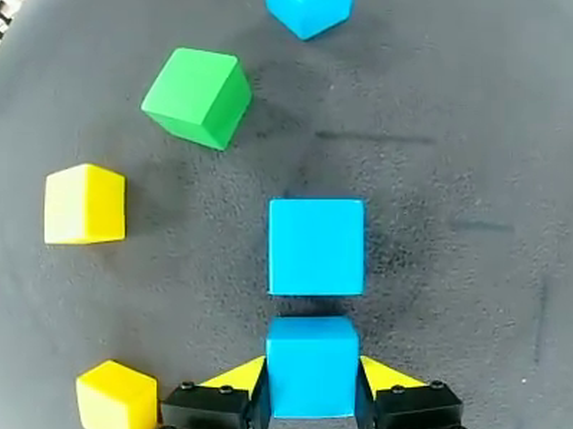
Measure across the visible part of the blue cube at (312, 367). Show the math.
Actual span: about 2.9 cm
Opposite edges: (267, 367), (358, 367)
Apparent span = 358 - 267 = 91 px
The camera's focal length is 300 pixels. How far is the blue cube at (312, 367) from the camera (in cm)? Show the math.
Distance = focal length * actual span / apparent span = 300 * 2.9 / 91 = 9.6 cm
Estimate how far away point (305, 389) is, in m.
0.091
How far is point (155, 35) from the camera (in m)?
0.117
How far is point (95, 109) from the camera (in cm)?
11.8
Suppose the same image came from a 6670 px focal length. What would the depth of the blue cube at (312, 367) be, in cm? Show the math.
Distance = focal length * actual span / apparent span = 6670 * 2.9 / 91 = 212.6 cm
